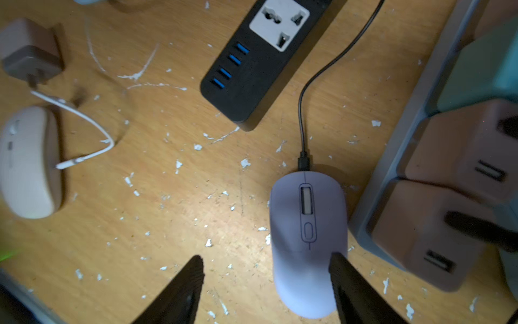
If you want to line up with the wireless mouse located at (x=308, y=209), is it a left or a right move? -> Right.
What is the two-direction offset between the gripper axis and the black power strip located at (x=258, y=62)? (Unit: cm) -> You'd move 0.9 centimetres to the left and 8.8 centimetres up.
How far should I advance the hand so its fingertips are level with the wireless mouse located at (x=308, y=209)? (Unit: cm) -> Looks like 4.0 centimetres.
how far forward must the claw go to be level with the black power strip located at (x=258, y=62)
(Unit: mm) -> 92 millimetres along the approach axis.
